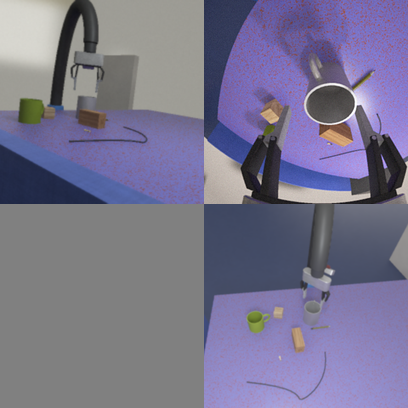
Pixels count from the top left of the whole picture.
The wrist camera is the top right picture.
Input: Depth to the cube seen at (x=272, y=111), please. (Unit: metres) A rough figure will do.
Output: 0.27m.
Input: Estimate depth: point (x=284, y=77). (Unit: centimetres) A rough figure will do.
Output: 26cm.
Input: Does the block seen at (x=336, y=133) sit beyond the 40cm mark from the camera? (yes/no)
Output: No.
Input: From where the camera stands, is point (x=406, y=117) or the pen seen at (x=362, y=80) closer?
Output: The pen seen at (x=362, y=80).
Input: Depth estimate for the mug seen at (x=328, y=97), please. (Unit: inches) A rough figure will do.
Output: 10in.
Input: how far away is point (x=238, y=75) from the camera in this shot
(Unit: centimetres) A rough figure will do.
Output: 27cm.
